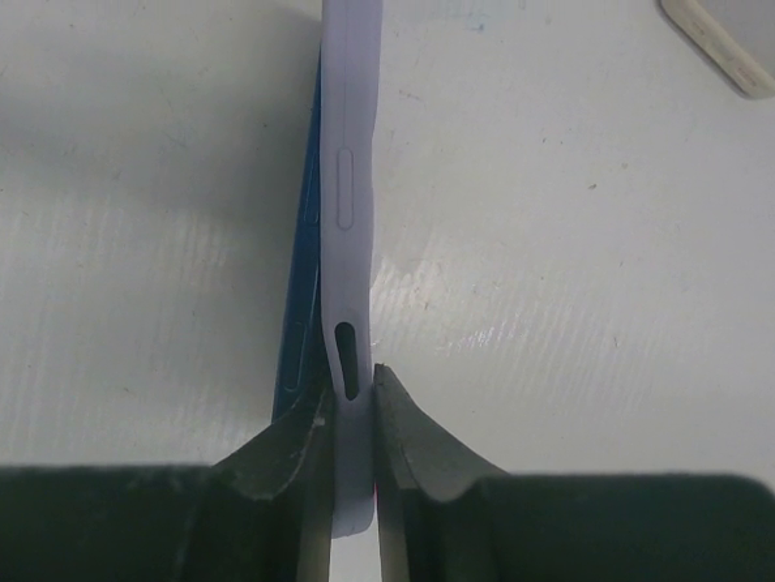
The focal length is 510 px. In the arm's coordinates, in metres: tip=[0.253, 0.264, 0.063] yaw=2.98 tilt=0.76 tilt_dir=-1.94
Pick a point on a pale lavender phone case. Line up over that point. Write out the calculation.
Pale lavender phone case: pixel (350, 18)
Where the gripper would land: (354, 378)
Error right in the image ~ -0.005 m
Error up in the image ~ 0.087 m
Image right, in the arm's axes = (cos(yaw), sin(yaw)) = (cos(2.98), sin(2.98)) = (-0.987, 0.161)
Image up, in the arm's axes = (-sin(yaw), cos(yaw)) = (-0.161, -0.987)
Move = error right * image right + error up * image up = -0.005 * (-0.987, 0.161) + 0.087 * (-0.161, -0.987) = (-0.009, -0.087) m
New position = tip + move = (0.253, 0.264) + (-0.009, -0.087) = (0.244, 0.177) m
Distance to move = sqrt((-0.009)**2 + (-0.087)**2) = 0.087 m
Lined up already (within 0.02 m)? 0.087 >= 0.02, so no
